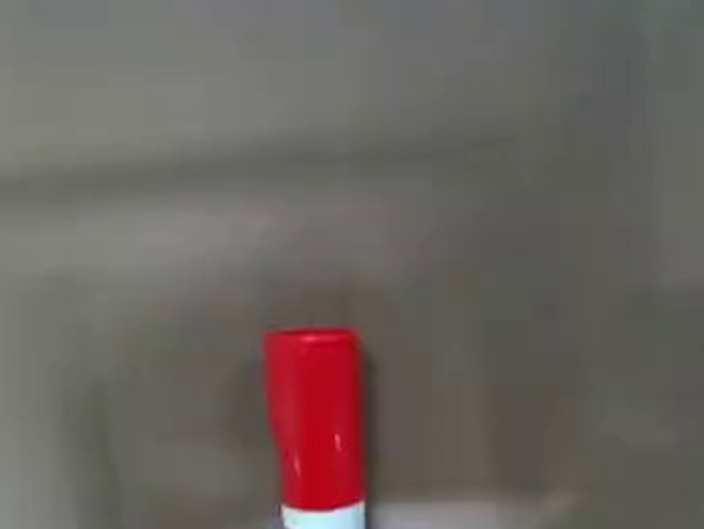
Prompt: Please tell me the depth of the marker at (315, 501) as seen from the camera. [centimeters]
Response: 13.0 cm or so.

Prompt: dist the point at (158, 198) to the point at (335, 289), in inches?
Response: 1.5 in or so.

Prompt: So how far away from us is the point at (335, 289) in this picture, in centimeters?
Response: 14.4 cm, roughly.

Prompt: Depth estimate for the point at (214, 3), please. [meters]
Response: I'd say 0.146 m.

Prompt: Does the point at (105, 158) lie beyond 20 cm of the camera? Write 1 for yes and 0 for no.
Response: 0

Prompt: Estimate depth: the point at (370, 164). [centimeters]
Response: 14.3 cm, roughly.

